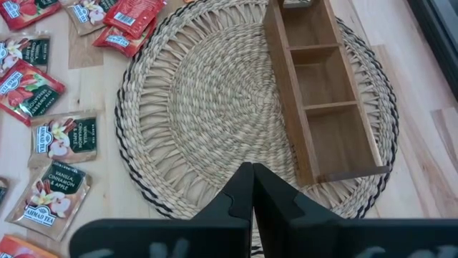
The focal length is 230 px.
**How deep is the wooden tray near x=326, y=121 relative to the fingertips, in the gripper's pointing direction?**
approximately 19.0 cm

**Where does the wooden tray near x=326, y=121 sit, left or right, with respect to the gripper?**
right

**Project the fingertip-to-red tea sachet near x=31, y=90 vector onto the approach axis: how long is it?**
approximately 19.7 cm

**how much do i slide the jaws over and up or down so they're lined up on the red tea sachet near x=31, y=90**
left 26.5 cm and up 0.1 cm

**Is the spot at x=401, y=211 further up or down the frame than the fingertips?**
down

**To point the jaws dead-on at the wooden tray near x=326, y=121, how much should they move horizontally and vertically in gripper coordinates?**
right 11.4 cm and down 3.8 cm

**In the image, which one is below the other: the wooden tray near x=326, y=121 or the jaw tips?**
the jaw tips

